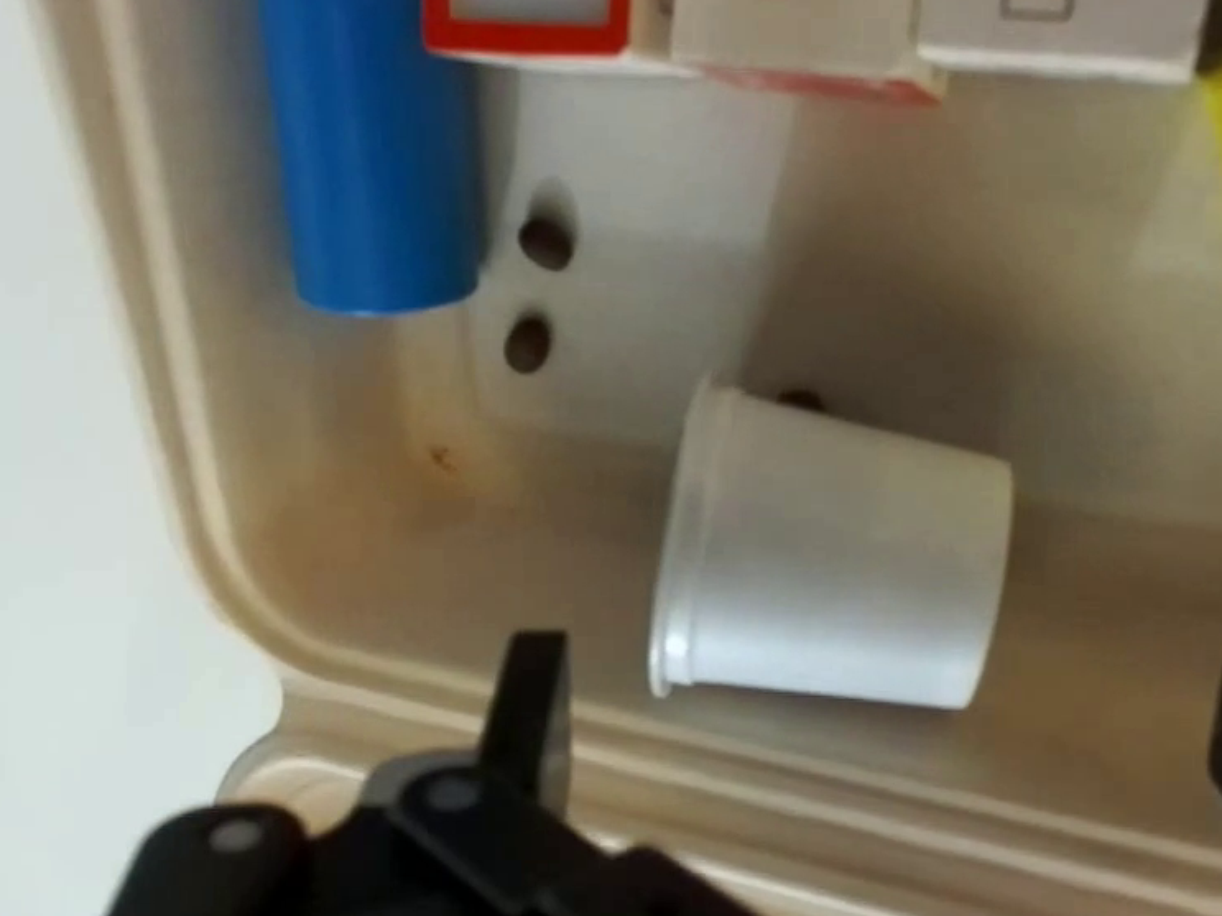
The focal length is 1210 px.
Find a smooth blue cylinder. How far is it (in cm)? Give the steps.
Pixel: (370, 99)
Endpoints: (277, 146), (476, 122)
Span in pixels = √((476 - 277)² + (146 - 122)²) = 200 px
True span ≈ 3.1 cm
Depth = focal length · true span / span in pixels = 1210 · 3.1 / 200 = 18.8 cm
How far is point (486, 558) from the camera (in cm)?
22.4
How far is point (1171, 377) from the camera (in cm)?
17.3
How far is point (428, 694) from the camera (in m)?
0.206
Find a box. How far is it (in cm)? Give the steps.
Pixel: (1051, 20)
Endpoints: (920, 24), (1203, 24)
Span in pixels = 1203 - 920 = 283 px
True span ≈ 2.9 cm
Depth = focal length · true span / span in pixels = 1210 · 2.9 / 283 = 12.4 cm
